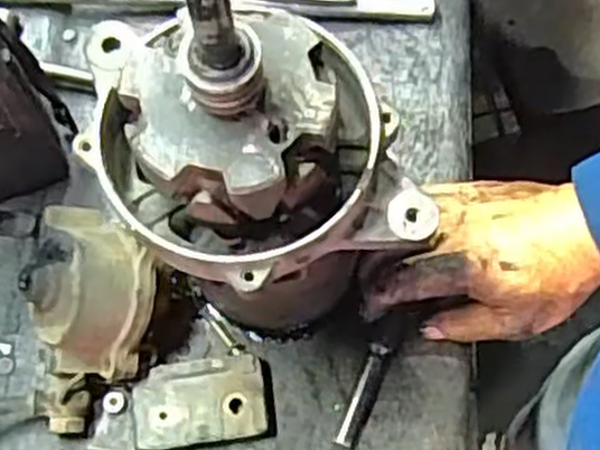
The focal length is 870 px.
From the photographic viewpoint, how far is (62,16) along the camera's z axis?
2.107 feet

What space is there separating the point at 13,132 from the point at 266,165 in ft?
0.74

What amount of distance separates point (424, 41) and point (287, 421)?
0.28m

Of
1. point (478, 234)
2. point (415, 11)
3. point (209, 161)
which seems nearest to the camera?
point (209, 161)

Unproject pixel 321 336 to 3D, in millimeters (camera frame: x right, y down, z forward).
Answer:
(14, 70, 549)

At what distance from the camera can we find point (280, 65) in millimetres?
378

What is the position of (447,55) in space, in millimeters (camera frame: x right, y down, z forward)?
(104, -120, 611)

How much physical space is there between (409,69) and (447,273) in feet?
0.61

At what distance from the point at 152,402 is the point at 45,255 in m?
0.11

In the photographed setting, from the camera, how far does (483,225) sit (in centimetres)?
49.0

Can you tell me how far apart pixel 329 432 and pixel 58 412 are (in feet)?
0.52

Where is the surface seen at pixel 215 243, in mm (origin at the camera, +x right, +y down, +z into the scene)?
(-42, 9, 436)

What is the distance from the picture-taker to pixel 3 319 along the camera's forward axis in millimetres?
562

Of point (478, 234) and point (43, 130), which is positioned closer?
point (478, 234)

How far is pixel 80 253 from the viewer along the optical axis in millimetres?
487

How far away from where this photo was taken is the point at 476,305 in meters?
0.51

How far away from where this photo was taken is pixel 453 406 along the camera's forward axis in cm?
53.1

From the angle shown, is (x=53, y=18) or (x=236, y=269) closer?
(x=236, y=269)

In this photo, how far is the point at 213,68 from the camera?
34.2 cm

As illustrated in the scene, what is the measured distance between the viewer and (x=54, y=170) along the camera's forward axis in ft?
1.89

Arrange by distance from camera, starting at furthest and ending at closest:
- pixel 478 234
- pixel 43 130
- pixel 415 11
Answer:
pixel 415 11 > pixel 43 130 > pixel 478 234

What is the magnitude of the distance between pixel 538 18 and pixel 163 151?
2.539 ft
